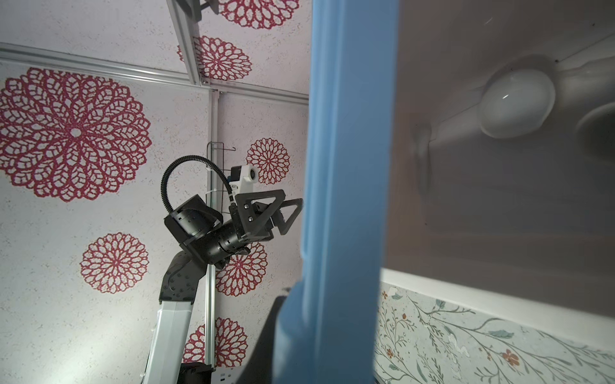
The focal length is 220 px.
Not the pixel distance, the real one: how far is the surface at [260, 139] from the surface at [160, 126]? 32.7 cm
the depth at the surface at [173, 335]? 37.2 cm
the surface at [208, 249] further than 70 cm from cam No
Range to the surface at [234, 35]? 55.2 cm
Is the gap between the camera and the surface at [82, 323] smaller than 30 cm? No
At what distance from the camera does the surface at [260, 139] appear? 82.4 cm
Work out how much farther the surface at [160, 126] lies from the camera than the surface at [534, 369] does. 47.9 cm
